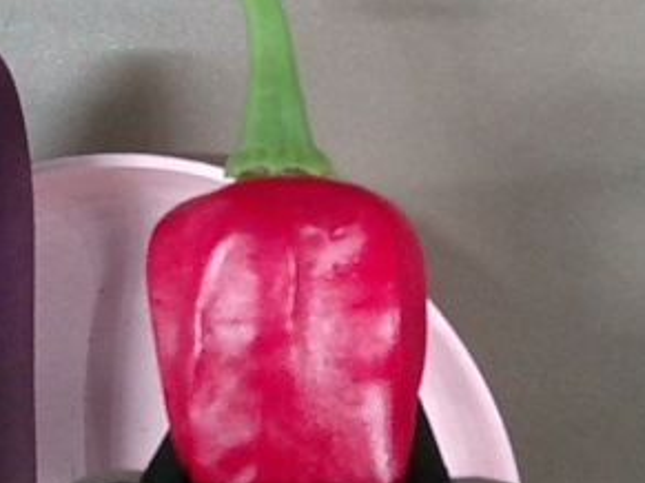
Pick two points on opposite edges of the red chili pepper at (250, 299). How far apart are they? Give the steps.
True size ≈ 3.9 cm
Edge pixels: (149, 299), (426, 299)
Size in the image = 426 - 149 = 277 px
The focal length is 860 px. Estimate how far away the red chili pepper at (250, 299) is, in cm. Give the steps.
Depth = focal length · true size / size in the image = 860 · 3.9 / 277 = 12.1 cm
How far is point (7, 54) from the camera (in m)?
0.238
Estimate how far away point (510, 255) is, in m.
0.229
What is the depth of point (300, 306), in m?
0.117
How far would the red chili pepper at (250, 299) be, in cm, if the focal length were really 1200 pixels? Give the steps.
Depth = focal length · true size / size in the image = 1200 · 3.9 / 277 = 16.9 cm
